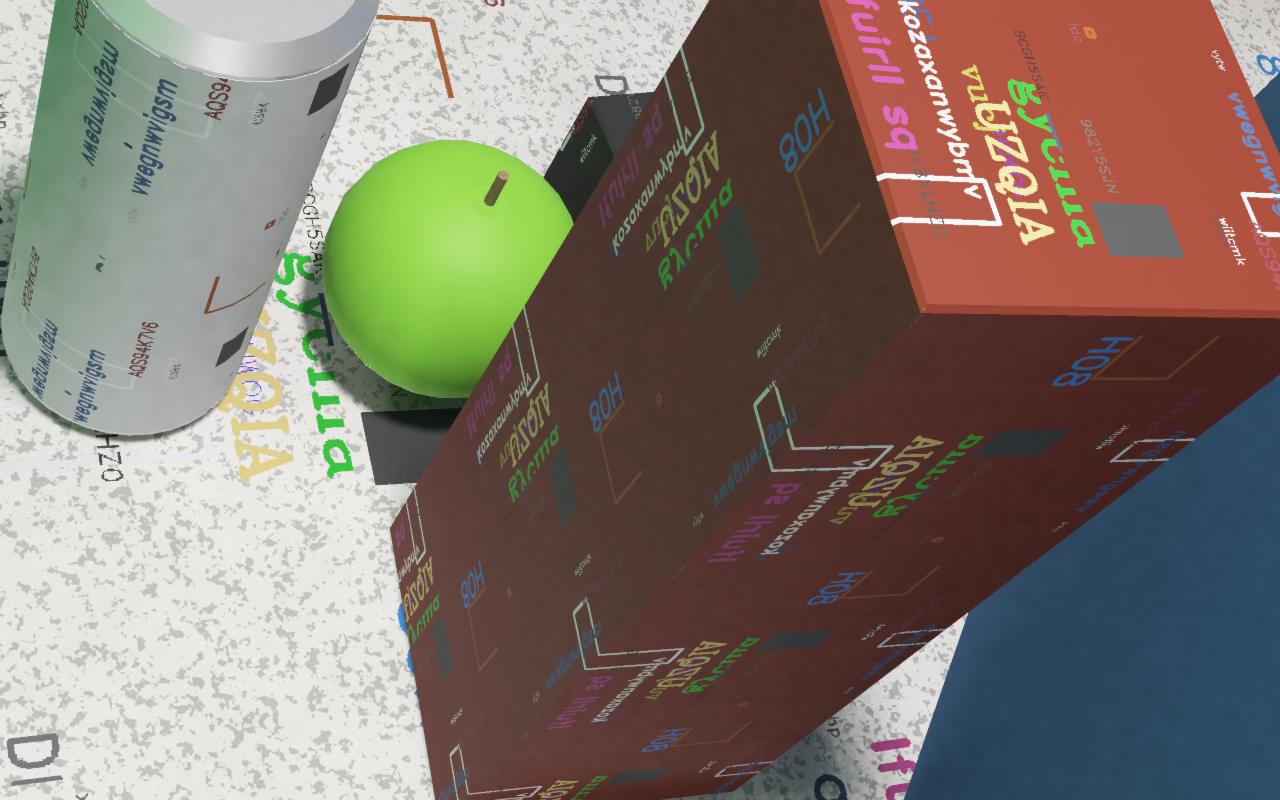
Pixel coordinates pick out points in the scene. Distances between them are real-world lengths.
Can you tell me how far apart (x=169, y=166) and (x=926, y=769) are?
0.226 meters

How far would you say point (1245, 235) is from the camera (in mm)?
249

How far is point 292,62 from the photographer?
0.993 feet

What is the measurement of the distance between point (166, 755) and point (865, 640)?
0.479 ft

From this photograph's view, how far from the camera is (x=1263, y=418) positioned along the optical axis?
36.4cm

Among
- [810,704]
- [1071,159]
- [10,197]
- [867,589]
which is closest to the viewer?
[1071,159]

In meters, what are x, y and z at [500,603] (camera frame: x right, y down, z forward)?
(-0.027, 0.039, 0.351)

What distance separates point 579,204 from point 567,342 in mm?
139

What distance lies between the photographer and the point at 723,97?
0.266 m

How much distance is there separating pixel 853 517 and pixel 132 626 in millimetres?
177

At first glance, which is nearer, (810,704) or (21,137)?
(810,704)

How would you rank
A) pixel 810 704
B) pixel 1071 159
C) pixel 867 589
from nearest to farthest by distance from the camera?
1. pixel 1071 159
2. pixel 867 589
3. pixel 810 704

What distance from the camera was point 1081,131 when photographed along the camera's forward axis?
0.247m

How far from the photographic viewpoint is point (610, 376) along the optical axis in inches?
11.95

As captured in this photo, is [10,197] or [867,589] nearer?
[867,589]

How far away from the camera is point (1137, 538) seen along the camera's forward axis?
1.278 feet

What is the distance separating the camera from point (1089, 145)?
0.808ft

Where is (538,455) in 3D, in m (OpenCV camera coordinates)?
(-0.019, 0.010, 0.333)

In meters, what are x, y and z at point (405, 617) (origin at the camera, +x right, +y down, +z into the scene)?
(-0.052, 0.048, 0.405)

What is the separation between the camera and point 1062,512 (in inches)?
11.62

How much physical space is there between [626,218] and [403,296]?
111 millimetres

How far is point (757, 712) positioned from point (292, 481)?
12.3cm
